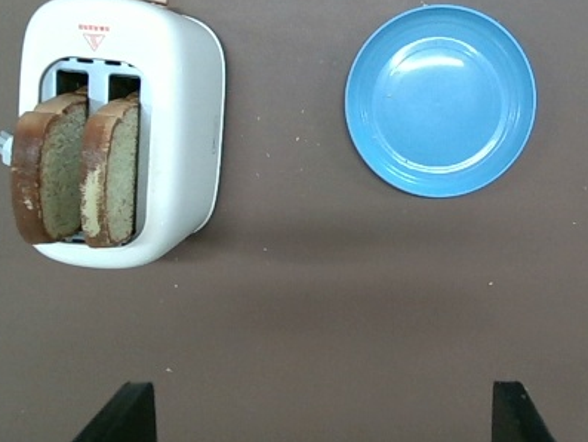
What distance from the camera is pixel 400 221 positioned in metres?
0.629

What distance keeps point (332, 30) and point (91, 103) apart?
256 millimetres

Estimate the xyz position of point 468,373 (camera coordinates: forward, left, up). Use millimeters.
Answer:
(659, -203, -176)

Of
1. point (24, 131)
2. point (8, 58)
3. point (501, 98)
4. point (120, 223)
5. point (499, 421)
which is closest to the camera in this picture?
point (499, 421)

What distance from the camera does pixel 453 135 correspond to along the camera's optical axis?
59.4cm

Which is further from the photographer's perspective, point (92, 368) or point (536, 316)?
point (92, 368)

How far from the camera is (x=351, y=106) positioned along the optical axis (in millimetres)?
586

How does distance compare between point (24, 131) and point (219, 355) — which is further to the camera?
point (219, 355)

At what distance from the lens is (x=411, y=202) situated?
2.045 feet

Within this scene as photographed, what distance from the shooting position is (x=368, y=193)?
24.63 inches

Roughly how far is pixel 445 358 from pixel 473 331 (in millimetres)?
45

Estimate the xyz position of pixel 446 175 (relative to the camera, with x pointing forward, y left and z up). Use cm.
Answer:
(60.2, -16.4, 4.8)

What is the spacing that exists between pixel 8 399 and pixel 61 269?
0.172 meters

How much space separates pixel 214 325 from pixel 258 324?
0.165 ft

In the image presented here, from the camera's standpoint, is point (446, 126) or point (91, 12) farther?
point (446, 126)

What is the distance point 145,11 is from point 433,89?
0.295 meters

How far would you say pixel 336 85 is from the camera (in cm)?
60.4

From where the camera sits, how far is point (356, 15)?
0.586 m

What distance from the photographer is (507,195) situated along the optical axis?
0.611 metres

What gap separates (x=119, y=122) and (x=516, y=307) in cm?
46.6

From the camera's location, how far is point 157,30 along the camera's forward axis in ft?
1.497

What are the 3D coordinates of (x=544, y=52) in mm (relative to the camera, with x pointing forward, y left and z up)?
(574, -267, 179)

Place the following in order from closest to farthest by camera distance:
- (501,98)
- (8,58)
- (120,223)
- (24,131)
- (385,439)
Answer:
(24,131) → (120,223) → (501,98) → (8,58) → (385,439)
